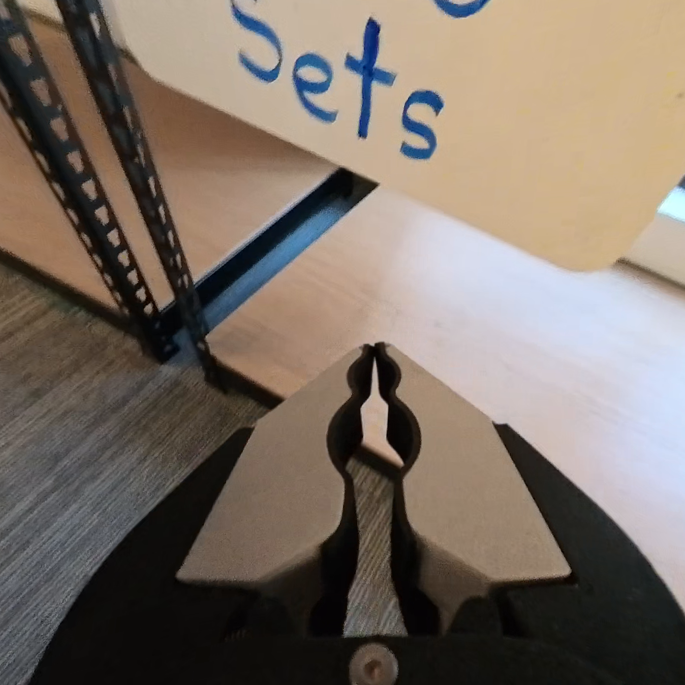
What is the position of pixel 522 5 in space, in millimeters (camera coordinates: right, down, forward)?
(70, -125, 163)

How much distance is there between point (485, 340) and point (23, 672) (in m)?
0.69

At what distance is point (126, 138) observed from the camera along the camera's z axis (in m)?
0.38

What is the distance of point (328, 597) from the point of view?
44.1 centimetres

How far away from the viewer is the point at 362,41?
0.21 m

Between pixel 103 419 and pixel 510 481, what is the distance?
66.8 cm

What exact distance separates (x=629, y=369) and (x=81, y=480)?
811mm

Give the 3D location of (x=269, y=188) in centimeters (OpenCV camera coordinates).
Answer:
(-13.4, -29.0, 85.6)

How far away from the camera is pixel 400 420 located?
0.10 metres

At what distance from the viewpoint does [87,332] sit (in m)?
0.72

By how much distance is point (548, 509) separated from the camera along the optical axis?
69 millimetres

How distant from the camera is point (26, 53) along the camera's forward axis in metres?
0.40

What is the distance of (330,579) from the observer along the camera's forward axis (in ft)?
0.23

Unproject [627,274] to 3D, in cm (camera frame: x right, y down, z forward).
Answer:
(55.3, -12.5, 75.5)

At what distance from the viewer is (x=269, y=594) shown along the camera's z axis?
6.1 centimetres

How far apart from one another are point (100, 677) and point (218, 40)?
289mm

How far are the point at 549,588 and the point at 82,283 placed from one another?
746 mm
